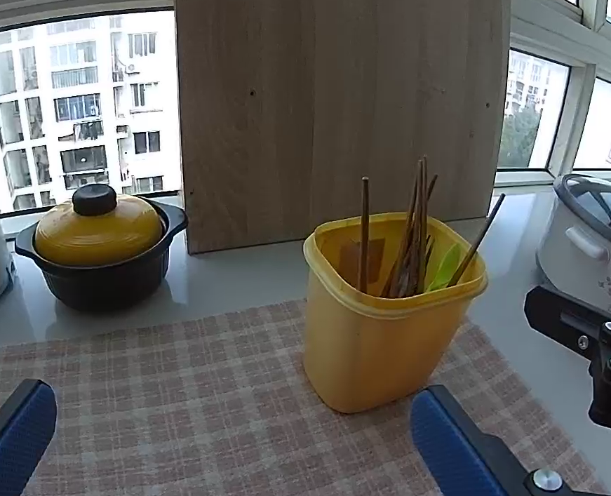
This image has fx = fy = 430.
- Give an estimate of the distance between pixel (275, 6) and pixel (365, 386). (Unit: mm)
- About 432 mm.
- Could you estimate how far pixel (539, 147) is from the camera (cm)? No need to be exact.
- Around 98 cm.
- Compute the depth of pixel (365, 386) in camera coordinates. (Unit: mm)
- It's roughly 346 mm from the lens.
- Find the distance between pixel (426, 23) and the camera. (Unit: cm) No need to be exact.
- It's 56 cm away.
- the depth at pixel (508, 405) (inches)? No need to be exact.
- It's roughly 16 in from the lens.
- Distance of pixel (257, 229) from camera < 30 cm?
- nope
